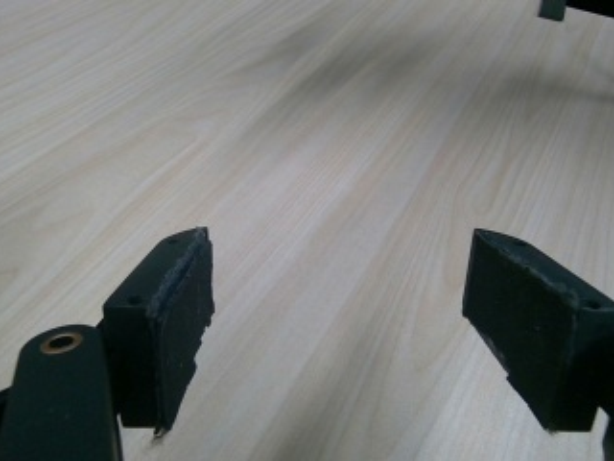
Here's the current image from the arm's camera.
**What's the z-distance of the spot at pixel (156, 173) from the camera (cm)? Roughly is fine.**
Roughly 23 centimeters from the viewpoint.

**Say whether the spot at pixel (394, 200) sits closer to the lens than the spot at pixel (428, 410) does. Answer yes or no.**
no

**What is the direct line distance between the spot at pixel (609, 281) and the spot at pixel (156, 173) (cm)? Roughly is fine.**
approx 23 centimeters

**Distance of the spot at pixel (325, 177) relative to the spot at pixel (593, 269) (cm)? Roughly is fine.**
~14 centimeters

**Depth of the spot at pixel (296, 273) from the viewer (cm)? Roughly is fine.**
Estimated at 19 centimeters.

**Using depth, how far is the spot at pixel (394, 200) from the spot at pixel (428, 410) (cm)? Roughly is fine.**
approx 11 centimeters

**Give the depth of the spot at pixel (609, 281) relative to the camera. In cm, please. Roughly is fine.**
19 centimeters.

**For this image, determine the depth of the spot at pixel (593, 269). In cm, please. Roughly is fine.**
Roughly 20 centimeters.

